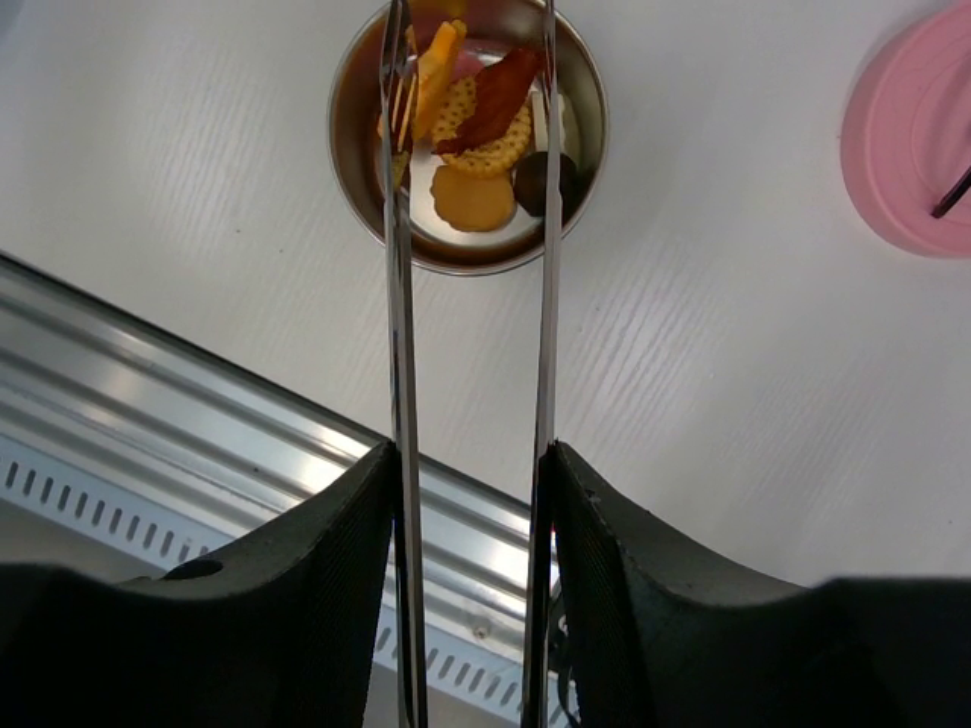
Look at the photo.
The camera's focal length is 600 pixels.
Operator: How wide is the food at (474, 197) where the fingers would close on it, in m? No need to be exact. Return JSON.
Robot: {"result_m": 0.03}
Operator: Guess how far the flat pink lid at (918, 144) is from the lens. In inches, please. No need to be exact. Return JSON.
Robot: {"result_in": 11}
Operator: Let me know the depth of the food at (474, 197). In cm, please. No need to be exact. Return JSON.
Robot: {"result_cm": 29}
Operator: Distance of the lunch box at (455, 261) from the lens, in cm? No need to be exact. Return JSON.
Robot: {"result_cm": 30}
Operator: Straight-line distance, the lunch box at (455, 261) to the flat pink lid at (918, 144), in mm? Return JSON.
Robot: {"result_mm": 233}
